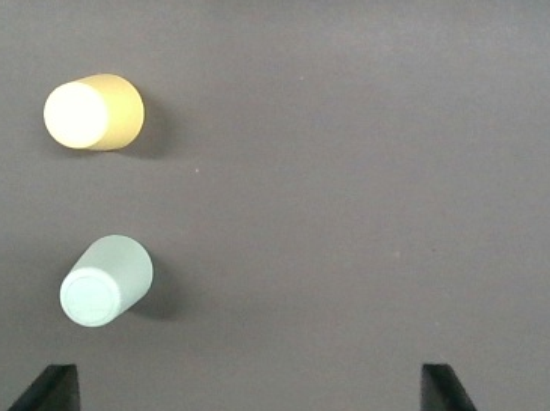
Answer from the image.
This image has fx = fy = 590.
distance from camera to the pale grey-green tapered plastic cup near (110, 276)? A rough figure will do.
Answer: 52 cm
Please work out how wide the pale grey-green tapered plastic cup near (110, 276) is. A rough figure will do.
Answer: 7 cm
